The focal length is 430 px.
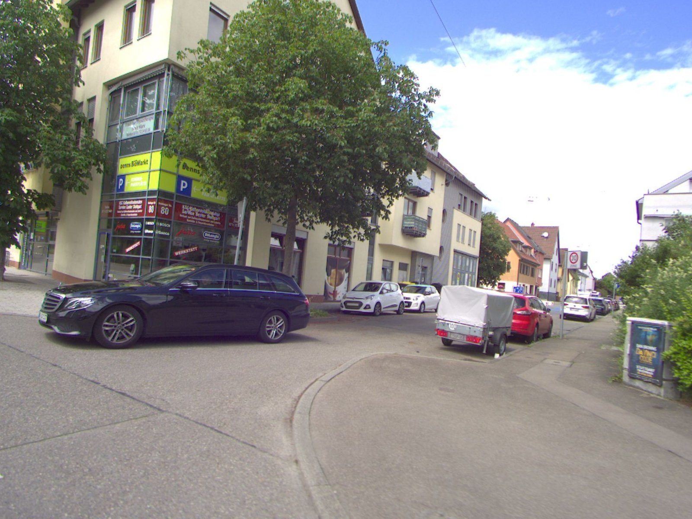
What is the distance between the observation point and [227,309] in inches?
305

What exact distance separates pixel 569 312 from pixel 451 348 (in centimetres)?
2058

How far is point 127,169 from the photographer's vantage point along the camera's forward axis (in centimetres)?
1555

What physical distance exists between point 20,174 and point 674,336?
1993 cm

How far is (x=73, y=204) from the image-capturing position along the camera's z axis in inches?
687

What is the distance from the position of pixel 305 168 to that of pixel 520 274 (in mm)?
48490

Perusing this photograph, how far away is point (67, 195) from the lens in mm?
17973

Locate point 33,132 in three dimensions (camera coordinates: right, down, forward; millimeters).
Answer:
(-10458, -4093, 14467)

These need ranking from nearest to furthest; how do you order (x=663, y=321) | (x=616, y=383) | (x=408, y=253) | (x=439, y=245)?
(x=663, y=321)
(x=616, y=383)
(x=408, y=253)
(x=439, y=245)

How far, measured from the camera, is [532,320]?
12817 mm

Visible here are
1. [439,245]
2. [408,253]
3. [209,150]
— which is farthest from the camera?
[439,245]

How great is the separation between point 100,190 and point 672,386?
18.2 meters

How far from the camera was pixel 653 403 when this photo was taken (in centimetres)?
613

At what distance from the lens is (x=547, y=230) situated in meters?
75.9

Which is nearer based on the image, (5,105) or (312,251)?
(5,105)

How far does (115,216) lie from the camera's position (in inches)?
628

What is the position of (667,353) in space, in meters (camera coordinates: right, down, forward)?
(4.89, 1.37, 6.43)

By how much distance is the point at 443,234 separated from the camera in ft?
119

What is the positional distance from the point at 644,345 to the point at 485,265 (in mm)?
41033

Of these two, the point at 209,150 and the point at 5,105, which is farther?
the point at 5,105

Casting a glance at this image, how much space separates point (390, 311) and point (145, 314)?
1315 centimetres

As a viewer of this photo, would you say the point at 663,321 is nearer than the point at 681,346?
No

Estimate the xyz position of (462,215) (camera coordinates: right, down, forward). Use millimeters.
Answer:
(10774, -3865, 39410)
